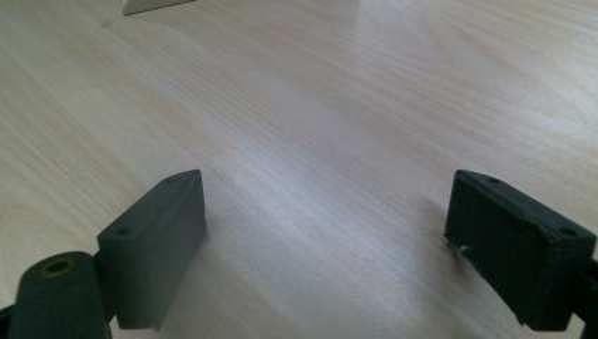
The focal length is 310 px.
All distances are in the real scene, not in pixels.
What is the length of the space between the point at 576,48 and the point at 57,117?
23.9cm

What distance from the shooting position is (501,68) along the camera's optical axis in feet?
0.462

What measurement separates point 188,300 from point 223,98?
8.1 centimetres

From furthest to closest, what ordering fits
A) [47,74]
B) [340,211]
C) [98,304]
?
[47,74]
[340,211]
[98,304]

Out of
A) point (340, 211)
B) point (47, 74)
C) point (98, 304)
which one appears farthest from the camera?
point (47, 74)

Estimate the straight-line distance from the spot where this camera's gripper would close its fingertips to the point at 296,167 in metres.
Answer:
0.012

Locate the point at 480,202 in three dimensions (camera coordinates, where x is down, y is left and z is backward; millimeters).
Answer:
(8, -43, -73)

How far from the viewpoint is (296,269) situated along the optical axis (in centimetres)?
9.8

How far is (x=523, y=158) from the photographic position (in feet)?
0.387

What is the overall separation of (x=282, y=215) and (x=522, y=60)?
135 mm

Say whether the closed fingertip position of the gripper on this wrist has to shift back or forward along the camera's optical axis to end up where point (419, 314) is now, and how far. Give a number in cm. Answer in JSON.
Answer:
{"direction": "back", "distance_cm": 2.1}

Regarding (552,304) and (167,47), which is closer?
(552,304)

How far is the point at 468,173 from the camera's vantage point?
8.0 centimetres

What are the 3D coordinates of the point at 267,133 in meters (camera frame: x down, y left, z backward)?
(-0.014, 0.013, -0.124)

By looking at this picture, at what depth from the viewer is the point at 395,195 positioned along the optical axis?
11.1 cm

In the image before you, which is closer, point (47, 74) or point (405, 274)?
point (405, 274)

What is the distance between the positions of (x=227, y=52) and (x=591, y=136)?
0.159 meters

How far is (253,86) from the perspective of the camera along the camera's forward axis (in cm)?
13.6

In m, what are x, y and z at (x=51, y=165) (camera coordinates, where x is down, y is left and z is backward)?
(-0.001, 0.095, -0.117)

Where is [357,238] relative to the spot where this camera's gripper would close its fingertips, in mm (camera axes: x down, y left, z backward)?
(17, -11, 9)

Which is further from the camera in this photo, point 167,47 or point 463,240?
point 167,47

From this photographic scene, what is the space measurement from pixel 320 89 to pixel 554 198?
98mm

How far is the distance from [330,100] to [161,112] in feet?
0.236

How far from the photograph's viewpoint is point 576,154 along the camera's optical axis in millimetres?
119

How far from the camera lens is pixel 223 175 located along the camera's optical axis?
114 mm

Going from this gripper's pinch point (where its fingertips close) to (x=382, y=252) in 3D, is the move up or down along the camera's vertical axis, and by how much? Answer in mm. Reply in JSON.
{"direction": "down", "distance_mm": 21}

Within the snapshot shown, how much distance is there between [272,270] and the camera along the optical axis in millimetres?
98
